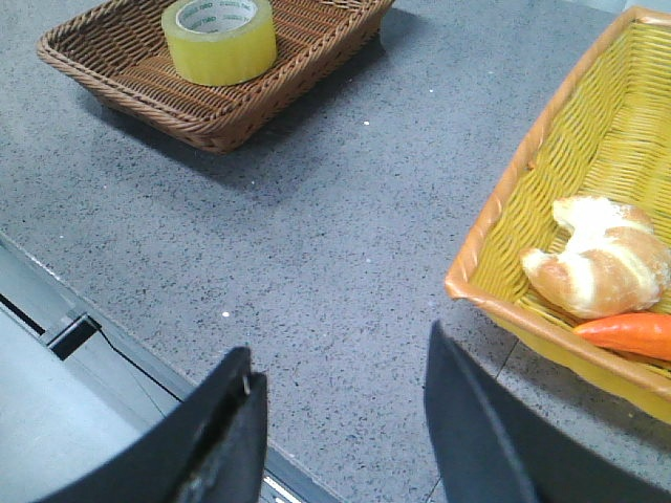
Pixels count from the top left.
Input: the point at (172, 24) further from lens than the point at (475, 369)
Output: Yep.
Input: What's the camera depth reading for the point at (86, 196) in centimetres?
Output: About 45.2 centimetres.
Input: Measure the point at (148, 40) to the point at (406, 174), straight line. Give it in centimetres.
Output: About 33.3 centimetres.
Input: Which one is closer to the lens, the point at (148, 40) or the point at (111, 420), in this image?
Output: The point at (148, 40).
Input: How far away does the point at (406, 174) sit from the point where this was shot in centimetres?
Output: About 45.7 centimetres.
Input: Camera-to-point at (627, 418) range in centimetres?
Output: About 31.3 centimetres.
